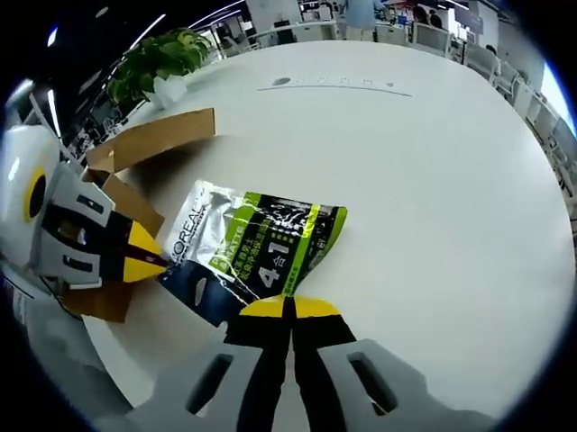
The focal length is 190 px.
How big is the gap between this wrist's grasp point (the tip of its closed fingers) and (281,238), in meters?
0.04

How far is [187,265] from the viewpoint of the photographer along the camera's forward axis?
15.2cm

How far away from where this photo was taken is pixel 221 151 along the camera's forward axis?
0.23 metres

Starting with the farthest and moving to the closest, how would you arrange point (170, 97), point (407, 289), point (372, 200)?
point (170, 97), point (372, 200), point (407, 289)

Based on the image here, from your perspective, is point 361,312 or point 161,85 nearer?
point 361,312

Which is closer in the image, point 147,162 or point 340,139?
point 340,139

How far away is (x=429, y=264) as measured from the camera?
0.11 m

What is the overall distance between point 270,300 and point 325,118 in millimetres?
216

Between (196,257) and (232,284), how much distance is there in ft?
0.15

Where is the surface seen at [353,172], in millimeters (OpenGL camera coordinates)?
(60, 38, -167)

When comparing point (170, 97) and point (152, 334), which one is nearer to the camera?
point (152, 334)

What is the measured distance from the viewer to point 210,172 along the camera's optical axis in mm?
214

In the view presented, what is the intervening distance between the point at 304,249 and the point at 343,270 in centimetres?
3.2

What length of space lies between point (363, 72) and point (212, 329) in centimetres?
46.9

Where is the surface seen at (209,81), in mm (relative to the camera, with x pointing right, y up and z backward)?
(-279, 459, -504)

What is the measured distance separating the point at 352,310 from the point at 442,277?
7.4cm

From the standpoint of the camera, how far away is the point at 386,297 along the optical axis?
108 millimetres

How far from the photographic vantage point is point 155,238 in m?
0.18

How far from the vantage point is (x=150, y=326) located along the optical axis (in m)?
0.13

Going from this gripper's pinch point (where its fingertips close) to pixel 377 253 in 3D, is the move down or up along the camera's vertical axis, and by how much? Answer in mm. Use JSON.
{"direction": "up", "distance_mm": 26}

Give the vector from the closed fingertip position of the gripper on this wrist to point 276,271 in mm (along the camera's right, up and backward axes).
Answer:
(-21, 13, -6)

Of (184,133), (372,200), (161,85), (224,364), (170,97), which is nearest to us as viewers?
(224,364)

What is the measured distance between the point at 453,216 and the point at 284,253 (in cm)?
15.0

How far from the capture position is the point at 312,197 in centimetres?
16.3

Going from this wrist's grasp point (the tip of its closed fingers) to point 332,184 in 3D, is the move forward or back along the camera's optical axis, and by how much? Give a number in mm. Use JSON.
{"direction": "forward", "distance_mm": 37}

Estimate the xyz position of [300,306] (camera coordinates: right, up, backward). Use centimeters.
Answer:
(0.6, -4.9, -9.2)

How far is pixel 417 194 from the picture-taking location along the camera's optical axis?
0.14m
